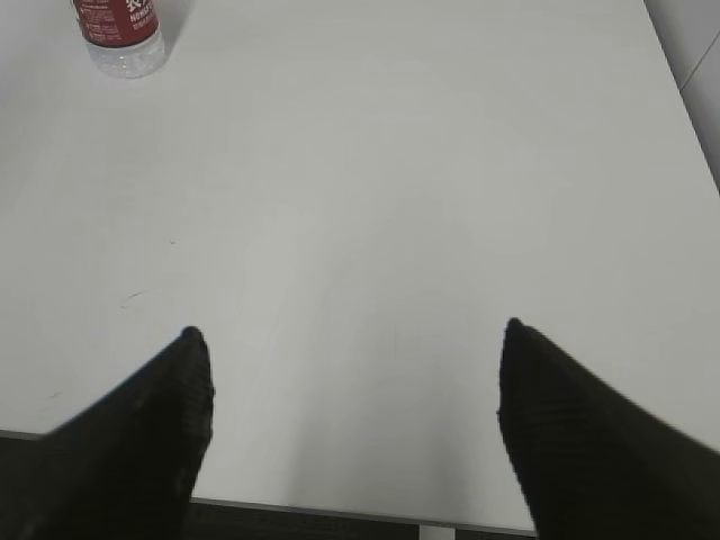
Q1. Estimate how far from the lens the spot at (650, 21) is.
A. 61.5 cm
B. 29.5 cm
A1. A.

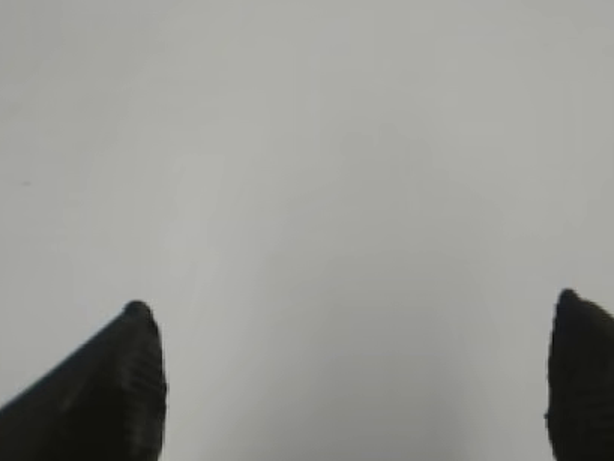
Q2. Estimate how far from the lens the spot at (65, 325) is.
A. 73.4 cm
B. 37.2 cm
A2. B.

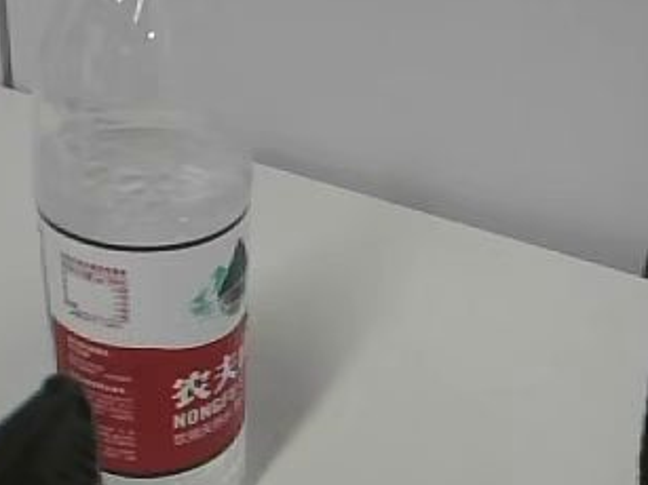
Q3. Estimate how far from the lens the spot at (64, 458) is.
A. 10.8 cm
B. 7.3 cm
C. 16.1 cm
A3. A.

